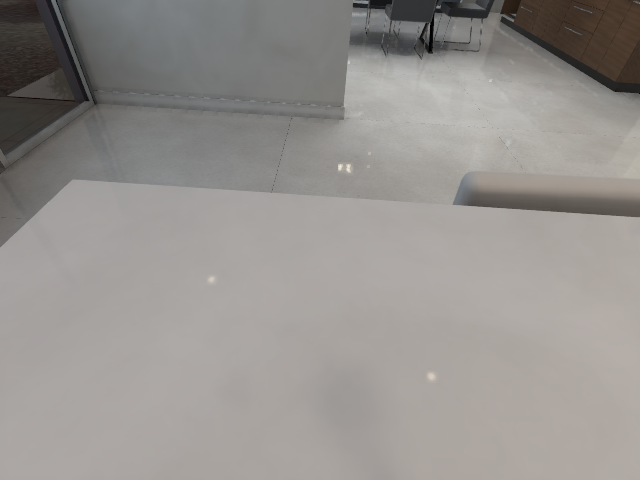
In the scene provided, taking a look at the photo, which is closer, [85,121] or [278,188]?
[278,188]

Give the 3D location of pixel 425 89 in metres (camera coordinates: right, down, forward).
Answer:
(1.020, -1.456, 3.438)

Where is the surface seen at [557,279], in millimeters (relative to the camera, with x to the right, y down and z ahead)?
(225, 37, 337)

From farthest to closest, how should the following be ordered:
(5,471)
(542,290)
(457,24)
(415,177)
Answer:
(457,24) → (415,177) → (542,290) → (5,471)

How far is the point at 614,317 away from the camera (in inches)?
12.04

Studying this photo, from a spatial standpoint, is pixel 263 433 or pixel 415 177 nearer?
pixel 263 433

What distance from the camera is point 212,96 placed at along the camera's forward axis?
275.1cm

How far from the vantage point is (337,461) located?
0.214 m

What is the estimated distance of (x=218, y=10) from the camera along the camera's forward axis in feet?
7.774

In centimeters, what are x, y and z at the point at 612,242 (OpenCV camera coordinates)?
(31.4, 0.3, 38.2)

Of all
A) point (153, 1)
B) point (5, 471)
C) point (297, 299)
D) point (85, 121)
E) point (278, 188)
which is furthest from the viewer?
point (85, 121)

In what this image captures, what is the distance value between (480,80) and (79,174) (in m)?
3.733

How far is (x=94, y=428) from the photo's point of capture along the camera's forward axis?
0.221m

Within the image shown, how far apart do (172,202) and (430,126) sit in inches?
108.11

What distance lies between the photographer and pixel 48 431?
219 millimetres

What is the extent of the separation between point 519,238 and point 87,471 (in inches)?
16.18

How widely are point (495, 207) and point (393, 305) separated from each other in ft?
0.800

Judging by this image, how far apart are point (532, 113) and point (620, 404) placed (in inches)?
138.32

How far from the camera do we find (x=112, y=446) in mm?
214

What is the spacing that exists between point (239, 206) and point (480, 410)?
296 mm

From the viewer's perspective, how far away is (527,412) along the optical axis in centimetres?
24.1

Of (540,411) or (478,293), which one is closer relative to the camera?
(540,411)

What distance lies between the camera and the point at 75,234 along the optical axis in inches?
13.84
